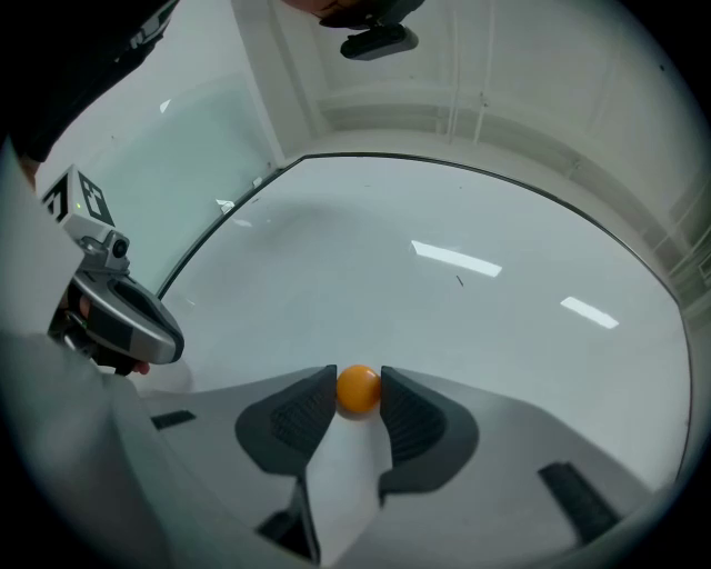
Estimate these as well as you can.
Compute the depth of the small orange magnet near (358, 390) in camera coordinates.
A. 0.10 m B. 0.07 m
A
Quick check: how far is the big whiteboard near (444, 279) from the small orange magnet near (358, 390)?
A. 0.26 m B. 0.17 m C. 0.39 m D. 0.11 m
D
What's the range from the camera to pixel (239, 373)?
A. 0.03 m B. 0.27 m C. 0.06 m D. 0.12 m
D
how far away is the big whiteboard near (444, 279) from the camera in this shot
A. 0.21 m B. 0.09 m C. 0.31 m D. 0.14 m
D
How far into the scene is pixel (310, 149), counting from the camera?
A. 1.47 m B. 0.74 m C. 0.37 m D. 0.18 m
A
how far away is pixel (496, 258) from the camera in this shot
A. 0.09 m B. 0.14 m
B
